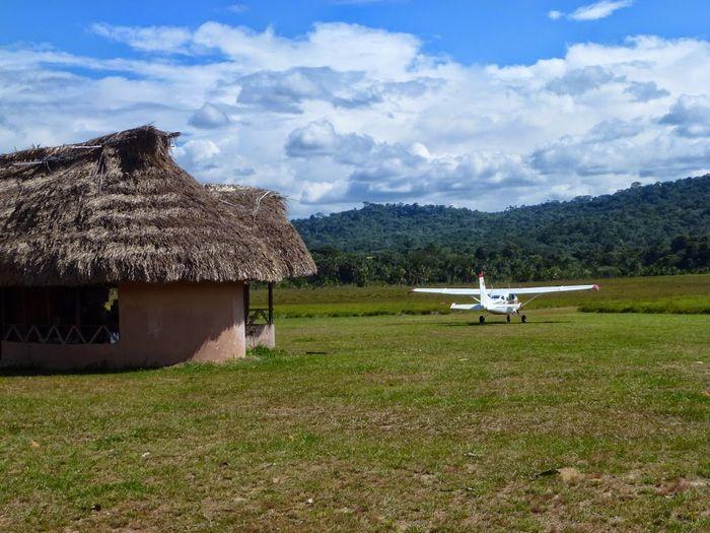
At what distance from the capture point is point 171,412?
11461 mm

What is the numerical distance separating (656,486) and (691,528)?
100 centimetres

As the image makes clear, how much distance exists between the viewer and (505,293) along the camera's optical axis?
3822cm

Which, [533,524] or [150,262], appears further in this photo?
[150,262]

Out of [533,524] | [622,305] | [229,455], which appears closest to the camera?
[533,524]

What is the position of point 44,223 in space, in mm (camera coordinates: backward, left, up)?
(-17016, 6353, 871)

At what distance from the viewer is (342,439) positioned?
948 centimetres

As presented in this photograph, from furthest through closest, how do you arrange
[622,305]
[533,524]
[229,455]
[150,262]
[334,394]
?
[622,305]
[150,262]
[334,394]
[229,455]
[533,524]

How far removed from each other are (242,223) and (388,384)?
758cm

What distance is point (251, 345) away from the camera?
2038cm

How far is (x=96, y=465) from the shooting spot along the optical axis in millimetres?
8531

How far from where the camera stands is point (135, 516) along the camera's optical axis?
6.92 metres

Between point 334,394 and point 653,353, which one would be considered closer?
point 334,394

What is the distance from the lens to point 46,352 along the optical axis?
1745 centimetres

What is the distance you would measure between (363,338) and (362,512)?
18826 mm

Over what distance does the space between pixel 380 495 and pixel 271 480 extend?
1.17 m

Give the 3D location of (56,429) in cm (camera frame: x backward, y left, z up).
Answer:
(-1039, 373, -204)

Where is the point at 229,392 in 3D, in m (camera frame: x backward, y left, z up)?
(-13.30, 2.00, -2.01)

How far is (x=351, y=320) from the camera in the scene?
4075 centimetres

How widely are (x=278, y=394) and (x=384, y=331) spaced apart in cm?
1669

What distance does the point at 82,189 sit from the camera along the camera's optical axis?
1734 centimetres

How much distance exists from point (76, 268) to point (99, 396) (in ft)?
11.8
